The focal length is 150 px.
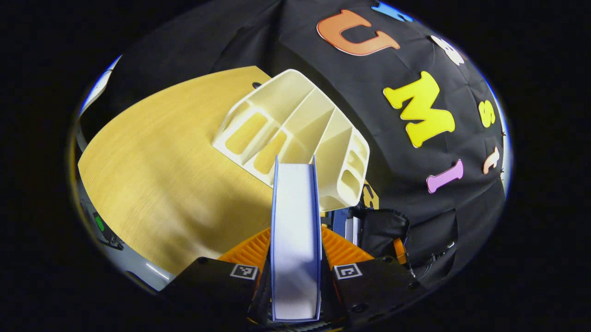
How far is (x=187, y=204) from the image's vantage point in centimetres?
20.2

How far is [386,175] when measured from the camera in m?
0.709

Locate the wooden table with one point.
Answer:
(161, 174)

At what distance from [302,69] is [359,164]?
47.6 centimetres

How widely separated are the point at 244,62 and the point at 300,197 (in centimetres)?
75.6

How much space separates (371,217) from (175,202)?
1.858ft

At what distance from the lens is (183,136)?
23.6cm

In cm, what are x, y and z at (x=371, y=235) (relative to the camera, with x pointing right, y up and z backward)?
(26.8, -27.1, -41.1)

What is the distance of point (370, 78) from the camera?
41.3 cm

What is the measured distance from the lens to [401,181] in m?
0.685

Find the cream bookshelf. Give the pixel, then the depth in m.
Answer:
(300, 133), 0.444 m

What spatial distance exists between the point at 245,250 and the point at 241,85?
511 millimetres

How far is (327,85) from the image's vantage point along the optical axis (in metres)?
0.493

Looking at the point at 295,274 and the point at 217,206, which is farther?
the point at 217,206

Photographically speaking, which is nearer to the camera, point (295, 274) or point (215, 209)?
point (295, 274)

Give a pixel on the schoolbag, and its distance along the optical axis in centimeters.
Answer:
(383, 225), 39.9 centimeters

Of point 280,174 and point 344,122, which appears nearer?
point 280,174

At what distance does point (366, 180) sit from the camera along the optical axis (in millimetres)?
783

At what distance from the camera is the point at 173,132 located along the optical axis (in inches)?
8.61

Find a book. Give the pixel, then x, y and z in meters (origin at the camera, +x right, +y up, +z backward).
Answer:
[296,207], at (0.001, -0.038, -0.120)

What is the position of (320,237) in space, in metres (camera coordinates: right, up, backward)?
(0.019, -0.061, -0.100)
